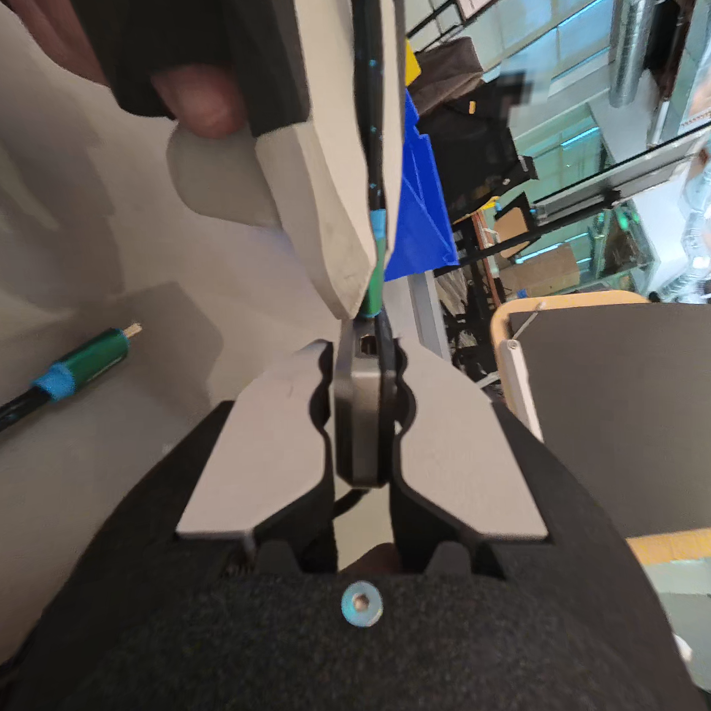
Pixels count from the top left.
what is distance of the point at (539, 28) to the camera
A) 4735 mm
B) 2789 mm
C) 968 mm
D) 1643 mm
A) 4735 mm
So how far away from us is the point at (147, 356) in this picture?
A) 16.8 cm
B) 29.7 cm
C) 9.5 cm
A) 16.8 cm
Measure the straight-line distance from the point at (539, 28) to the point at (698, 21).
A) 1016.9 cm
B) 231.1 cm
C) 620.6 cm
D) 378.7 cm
B) 231.1 cm
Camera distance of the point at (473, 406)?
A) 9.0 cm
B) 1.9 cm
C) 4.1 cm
A) 9.0 cm
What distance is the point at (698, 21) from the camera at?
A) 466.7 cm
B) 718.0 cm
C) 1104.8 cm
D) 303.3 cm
D) 303.3 cm
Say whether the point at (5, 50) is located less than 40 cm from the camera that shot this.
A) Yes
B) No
A) Yes
